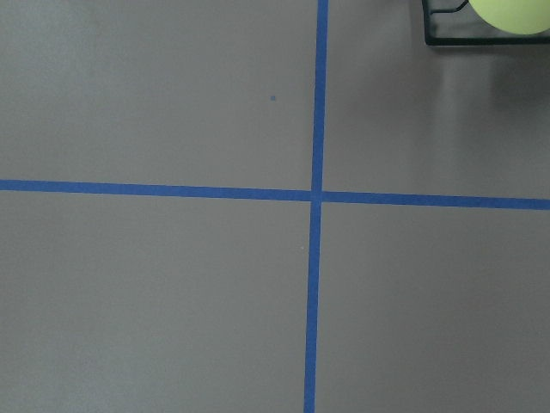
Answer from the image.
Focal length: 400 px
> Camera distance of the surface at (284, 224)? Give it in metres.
Around 0.379 metres.
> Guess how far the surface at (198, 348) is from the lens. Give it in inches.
Around 14.9 inches.
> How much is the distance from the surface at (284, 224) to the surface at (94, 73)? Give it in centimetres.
Around 23.4 centimetres.
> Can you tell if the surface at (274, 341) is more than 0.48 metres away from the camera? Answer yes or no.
No.
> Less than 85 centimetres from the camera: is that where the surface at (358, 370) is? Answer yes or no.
Yes.
